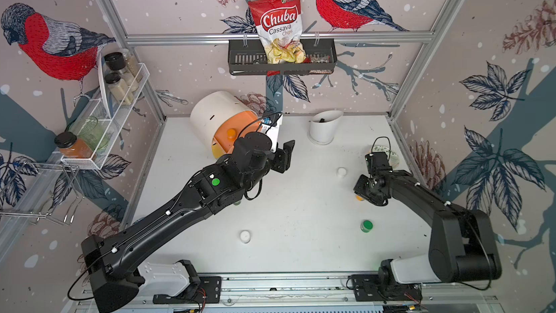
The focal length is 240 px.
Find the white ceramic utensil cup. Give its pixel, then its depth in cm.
(322, 125), 105.4 cm
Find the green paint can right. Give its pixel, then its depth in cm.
(367, 225), 84.2 cm
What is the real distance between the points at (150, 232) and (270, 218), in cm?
53.6
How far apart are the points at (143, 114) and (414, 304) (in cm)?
121.9
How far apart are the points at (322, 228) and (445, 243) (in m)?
0.47
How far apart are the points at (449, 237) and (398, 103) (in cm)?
88.9
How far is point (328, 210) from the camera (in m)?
0.92
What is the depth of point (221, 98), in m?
0.96
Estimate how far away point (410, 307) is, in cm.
70.7
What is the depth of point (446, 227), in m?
0.44
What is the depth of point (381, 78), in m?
1.15
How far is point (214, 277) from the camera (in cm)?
76.2
